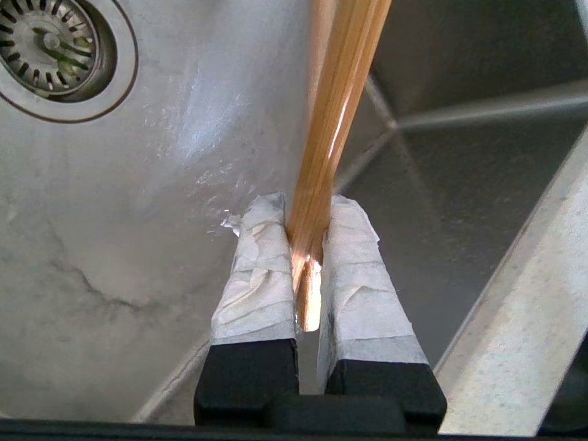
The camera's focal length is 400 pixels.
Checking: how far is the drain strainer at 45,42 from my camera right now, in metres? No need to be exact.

0.32 metres.

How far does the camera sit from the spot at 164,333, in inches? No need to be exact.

15 inches.

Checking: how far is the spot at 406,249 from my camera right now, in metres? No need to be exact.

0.35 metres.

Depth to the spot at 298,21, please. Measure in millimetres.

425 millimetres.

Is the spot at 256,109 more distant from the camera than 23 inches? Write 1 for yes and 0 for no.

0

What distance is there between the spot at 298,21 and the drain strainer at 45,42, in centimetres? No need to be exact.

25 centimetres.

